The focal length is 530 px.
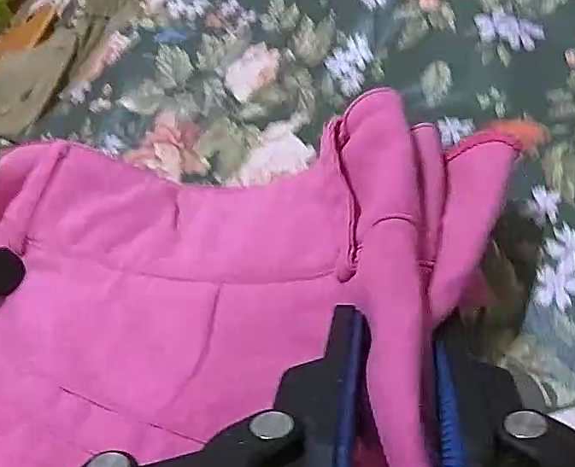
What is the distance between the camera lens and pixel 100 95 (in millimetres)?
306

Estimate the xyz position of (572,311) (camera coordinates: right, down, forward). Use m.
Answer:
(0.076, 0.022, 0.128)

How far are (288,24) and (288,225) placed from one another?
16.2cm

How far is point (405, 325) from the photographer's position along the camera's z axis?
102 mm

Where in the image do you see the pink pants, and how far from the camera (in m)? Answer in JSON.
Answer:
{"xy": [149, 297], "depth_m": 0.173}

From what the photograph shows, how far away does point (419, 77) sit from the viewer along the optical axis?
207 mm

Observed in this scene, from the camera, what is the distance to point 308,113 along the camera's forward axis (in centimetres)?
23.7

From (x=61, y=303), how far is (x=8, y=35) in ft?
2.99

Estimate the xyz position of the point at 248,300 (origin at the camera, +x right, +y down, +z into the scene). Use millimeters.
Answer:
(-12, 19, 155)

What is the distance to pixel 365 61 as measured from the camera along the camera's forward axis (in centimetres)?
22.9

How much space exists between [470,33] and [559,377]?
0.15 meters

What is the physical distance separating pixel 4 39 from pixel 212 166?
2.857 ft

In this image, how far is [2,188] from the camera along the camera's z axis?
22.4cm

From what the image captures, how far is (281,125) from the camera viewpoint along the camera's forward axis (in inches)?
9.61

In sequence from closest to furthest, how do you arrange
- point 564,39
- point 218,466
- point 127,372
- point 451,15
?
1. point 218,466
2. point 127,372
3. point 564,39
4. point 451,15

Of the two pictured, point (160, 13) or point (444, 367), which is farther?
point (160, 13)

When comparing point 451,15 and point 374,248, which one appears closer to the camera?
point 374,248

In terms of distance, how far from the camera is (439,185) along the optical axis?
128mm
